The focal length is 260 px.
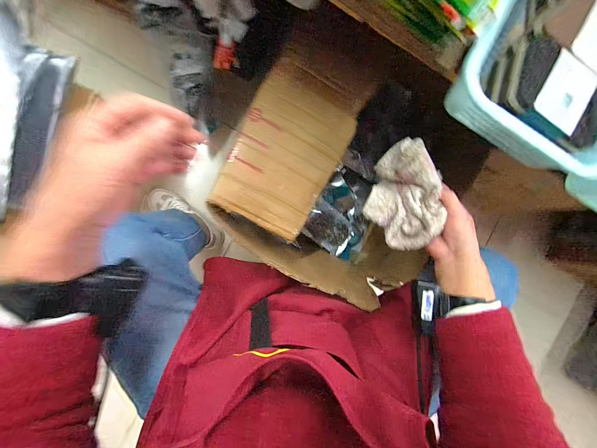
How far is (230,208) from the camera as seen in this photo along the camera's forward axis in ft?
1.50

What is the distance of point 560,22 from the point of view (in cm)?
31.0

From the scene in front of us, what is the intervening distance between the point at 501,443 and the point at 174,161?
888 mm

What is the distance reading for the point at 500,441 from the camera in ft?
0.94

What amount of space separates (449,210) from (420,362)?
0.22 m

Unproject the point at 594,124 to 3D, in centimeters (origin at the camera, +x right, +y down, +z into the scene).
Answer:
(39.8, -13.3, 34.3)

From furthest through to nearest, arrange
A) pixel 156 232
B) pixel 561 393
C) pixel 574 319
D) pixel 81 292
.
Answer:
pixel 561 393
pixel 574 319
pixel 156 232
pixel 81 292

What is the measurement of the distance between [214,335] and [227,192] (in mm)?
237

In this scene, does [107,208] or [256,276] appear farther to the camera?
[256,276]

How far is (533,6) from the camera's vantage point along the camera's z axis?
1.193 ft

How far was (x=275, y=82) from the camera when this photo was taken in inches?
18.89

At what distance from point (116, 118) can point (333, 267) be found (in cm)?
57.4

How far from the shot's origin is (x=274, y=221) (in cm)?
47.7

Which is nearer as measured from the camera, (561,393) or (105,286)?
(105,286)

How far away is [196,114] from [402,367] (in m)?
0.69

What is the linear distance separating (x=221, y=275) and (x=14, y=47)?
437mm

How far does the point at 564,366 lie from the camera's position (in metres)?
1.09

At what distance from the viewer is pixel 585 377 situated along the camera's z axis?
1.03 meters

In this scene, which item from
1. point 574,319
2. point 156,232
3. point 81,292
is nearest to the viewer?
point 81,292

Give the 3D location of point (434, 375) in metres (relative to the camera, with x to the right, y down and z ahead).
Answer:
(0.185, 0.206, 0.347)

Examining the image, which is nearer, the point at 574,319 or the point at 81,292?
the point at 81,292

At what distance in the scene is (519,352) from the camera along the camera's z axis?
0.30 metres

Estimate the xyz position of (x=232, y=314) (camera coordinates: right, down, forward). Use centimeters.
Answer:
(-10.3, 14.1, 39.7)
